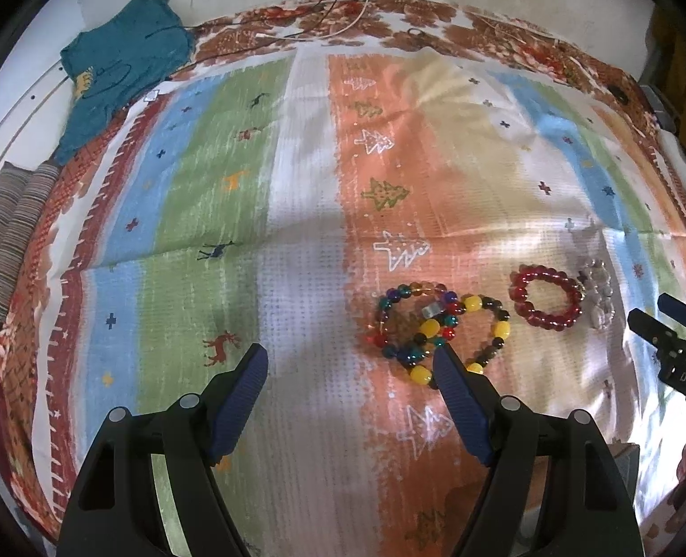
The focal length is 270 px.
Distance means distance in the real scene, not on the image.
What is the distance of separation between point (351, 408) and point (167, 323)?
0.514ft

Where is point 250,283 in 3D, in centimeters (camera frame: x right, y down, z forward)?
(-6.8, 0.4, 19.2)

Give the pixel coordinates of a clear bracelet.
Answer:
[599, 293]

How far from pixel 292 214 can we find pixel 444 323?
0.486 feet

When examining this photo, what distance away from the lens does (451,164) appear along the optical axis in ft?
0.806

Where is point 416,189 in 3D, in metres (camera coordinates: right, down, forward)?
(0.066, -0.081, 0.235)

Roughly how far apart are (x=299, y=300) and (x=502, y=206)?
19.9cm

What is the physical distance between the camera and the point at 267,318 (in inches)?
7.25

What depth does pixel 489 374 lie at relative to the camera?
17.0cm

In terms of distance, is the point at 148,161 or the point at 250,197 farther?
the point at 148,161

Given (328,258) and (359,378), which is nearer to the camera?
(359,378)

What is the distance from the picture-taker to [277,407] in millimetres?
160

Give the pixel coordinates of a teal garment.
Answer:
(122, 70)

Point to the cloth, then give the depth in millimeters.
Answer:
[301,262], 196 millimeters

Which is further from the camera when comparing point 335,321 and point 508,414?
point 335,321

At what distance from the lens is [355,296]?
0.631 feet

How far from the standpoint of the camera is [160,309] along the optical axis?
0.191 meters

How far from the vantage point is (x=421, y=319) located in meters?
0.190

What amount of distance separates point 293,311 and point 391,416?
0.317 feet

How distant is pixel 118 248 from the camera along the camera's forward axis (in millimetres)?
219

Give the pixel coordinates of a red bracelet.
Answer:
[548, 302]
